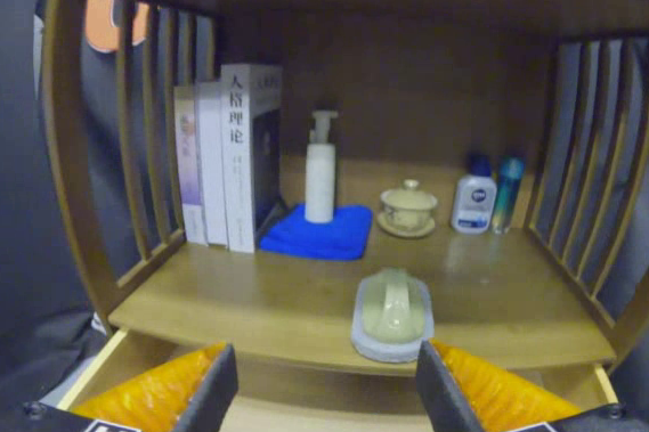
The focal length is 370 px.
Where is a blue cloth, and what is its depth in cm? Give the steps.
Pixel: (327, 242)
Opposite edges: (268, 231), (369, 233)
Size in pixels = √((369 − 268)² + (233 − 231)²) = 101 px
Physical size ≈ 13.9 cm
Depth = focal length × physical size ÷ size in pixels = 370 × 13.9 ÷ 101 = 50.9 cm
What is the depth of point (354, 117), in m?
0.545
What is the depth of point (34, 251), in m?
0.914
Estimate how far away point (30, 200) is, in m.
0.860
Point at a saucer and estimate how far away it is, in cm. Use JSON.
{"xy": [403, 233], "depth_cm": 52.4}
